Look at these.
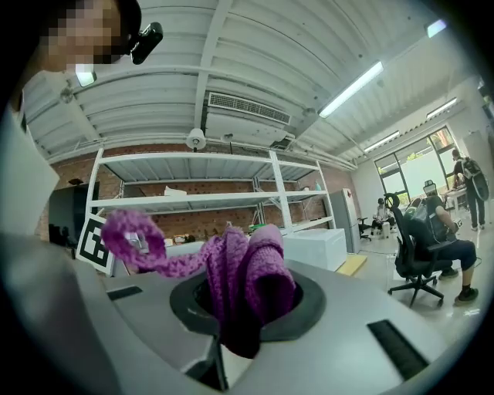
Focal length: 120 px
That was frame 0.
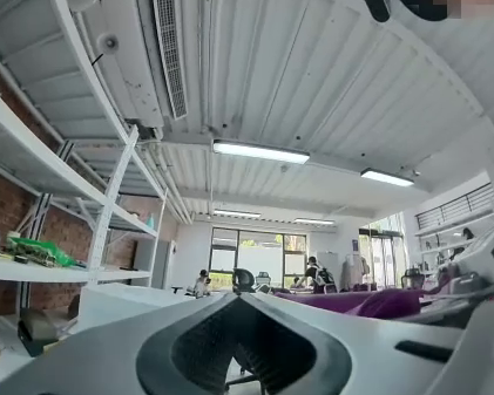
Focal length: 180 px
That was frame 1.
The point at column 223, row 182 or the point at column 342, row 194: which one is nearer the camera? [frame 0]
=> the point at column 223, row 182
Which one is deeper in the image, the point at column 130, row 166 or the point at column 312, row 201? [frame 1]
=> The point at column 312, row 201, I'd say.
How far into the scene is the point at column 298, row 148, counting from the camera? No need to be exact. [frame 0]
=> Somewhere near 2.3 m.
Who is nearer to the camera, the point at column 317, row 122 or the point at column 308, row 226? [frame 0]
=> The point at column 308, row 226 is nearer.
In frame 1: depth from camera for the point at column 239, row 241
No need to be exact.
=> Estimated at 4.9 m.
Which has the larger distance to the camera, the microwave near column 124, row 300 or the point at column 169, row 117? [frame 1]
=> The point at column 169, row 117 lies farther out.
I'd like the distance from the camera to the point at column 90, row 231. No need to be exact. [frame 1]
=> Depth: 1.4 m.
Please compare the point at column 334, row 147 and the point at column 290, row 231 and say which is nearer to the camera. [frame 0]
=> Pretty sure it's the point at column 290, row 231.
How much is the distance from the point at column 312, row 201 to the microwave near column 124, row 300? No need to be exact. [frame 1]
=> Just about 4.4 m.
